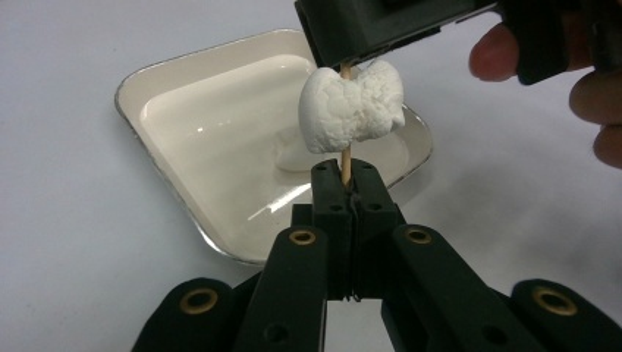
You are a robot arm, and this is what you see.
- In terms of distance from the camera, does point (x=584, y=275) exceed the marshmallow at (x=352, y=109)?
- Yes
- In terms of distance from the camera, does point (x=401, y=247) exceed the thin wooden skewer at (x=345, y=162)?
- No
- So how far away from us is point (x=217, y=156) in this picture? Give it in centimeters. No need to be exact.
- Point (x=217, y=156) sits about 18 centimeters away.
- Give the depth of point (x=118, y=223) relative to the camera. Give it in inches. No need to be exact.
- 6 inches from the camera.
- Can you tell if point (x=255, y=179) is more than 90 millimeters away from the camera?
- Yes
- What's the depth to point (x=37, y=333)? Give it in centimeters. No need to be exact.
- It's about 12 centimeters away.
